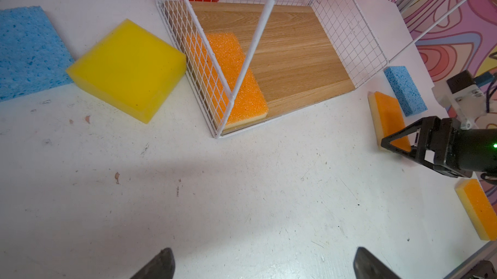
Q1. The orange rectangular foam sponge seen at x=386, y=111 stays put; if you carried the yellow sponge seen at x=129, y=71 there, would you move it right or left across the image?
A1. right

Q2. Does the orange rectangular foam sponge seen at x=386, y=111 have to move farther from or closer to the camera to get to the yellow sponge seen at x=129, y=71?
A2. closer

